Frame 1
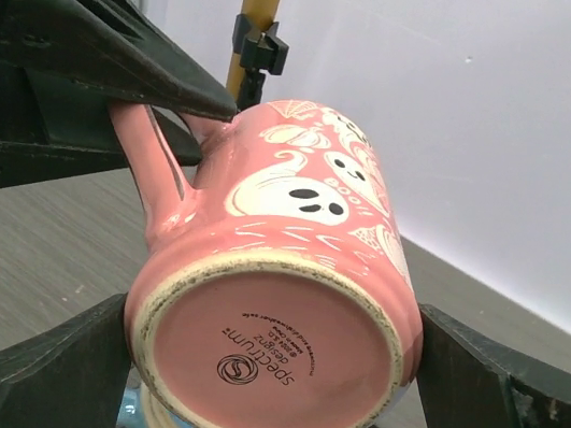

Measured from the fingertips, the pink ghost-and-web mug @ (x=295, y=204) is 4.3 centimetres away.
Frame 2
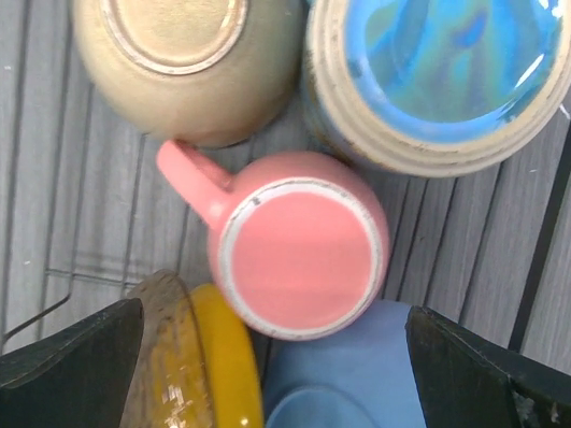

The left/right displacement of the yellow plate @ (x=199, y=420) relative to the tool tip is 2.9 centimetres to the left.
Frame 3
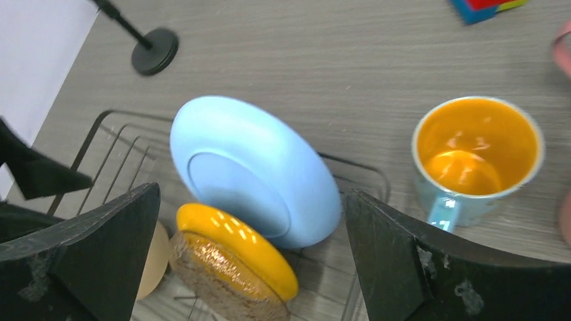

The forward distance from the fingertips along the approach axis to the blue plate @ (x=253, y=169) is 8.1 centimetres.
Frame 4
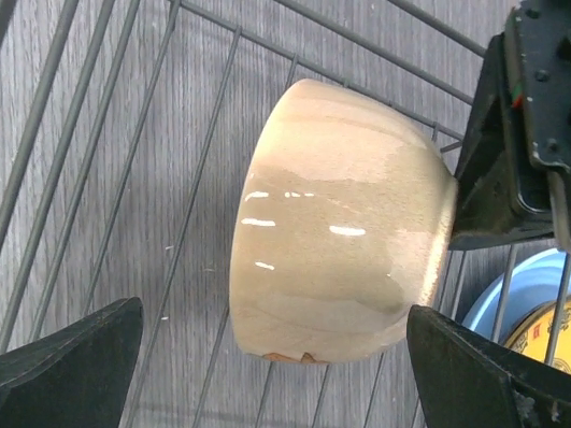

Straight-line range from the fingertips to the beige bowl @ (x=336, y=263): 2.6 centimetres.
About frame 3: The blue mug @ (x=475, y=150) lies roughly 28.1 centimetres from the fingertips.
